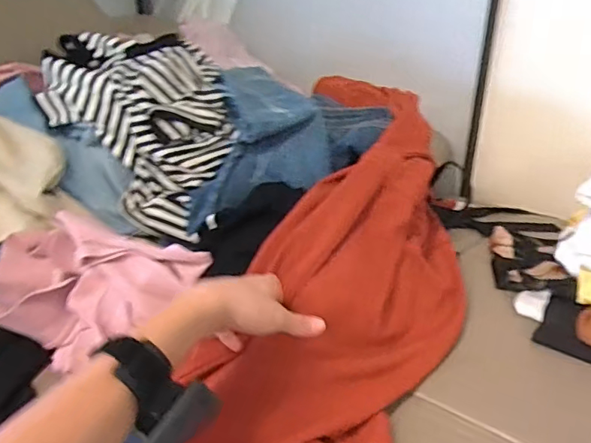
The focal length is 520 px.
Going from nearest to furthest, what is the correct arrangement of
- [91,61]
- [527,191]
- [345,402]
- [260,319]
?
[260,319] < [345,402] < [91,61] < [527,191]

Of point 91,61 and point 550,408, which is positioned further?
point 91,61

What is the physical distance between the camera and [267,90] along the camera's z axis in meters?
0.830

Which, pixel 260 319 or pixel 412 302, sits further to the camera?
pixel 412 302

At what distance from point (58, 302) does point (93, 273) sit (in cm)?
5.9

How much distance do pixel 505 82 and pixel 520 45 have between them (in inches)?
2.78

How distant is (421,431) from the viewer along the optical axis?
54.3cm

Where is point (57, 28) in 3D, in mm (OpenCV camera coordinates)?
(-569, -460, 1203)

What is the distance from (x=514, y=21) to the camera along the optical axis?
992 mm

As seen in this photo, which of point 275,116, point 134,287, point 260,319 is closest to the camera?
point 260,319

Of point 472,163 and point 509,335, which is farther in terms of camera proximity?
point 472,163

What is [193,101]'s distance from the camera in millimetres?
806

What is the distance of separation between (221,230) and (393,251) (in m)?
0.226

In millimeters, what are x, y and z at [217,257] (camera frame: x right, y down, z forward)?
(-102, 46, 668)

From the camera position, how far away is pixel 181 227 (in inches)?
28.11

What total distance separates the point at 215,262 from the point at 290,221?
0.109 metres

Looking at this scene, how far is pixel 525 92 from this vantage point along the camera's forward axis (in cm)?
103.4

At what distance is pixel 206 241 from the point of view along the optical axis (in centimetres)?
68.4

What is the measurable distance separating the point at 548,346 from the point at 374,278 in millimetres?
234

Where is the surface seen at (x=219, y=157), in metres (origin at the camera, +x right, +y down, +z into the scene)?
(-0.117, -0.099, 0.793)

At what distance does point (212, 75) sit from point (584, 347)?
0.653m

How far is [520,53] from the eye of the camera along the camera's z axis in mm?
1010

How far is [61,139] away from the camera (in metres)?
0.836
